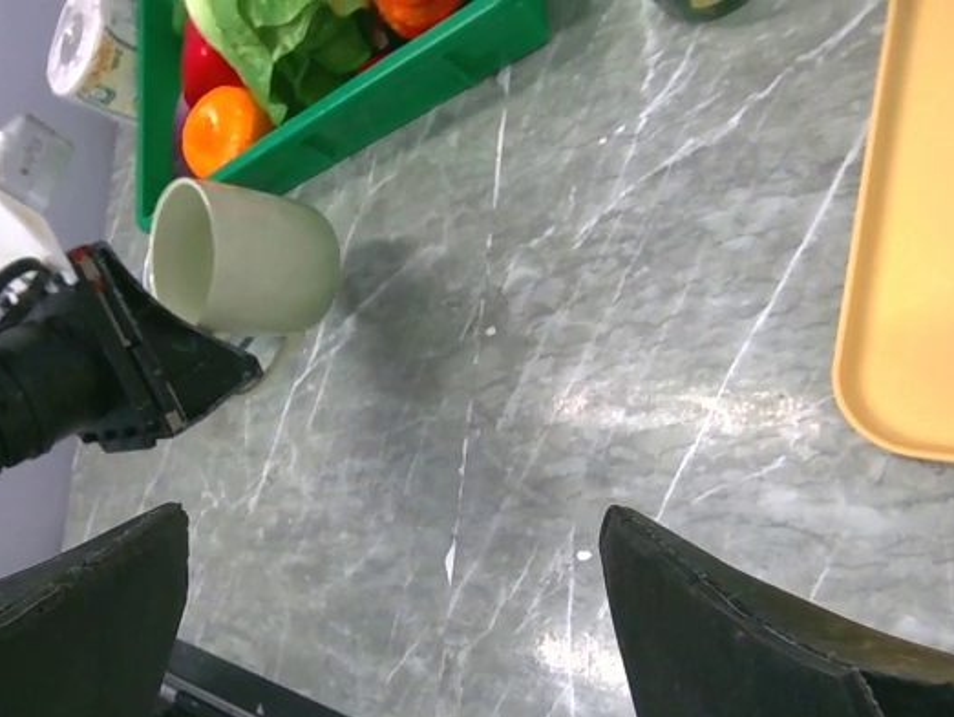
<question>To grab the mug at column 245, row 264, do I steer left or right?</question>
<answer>Left</answer>
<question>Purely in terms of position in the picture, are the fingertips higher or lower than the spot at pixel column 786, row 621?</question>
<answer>Higher</answer>
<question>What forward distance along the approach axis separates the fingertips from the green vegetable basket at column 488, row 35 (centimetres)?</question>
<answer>35.4 centimetres</answer>
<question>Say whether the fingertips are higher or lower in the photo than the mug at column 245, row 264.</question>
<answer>Lower</answer>
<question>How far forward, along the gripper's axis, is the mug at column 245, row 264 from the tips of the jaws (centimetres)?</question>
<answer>24.1 centimetres</answer>
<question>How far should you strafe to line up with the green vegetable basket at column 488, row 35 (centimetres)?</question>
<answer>Right by 4.2 centimetres</answer>
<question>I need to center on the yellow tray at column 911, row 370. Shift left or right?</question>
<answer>Right</answer>
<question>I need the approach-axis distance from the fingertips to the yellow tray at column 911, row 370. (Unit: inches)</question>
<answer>5.0 inches</answer>
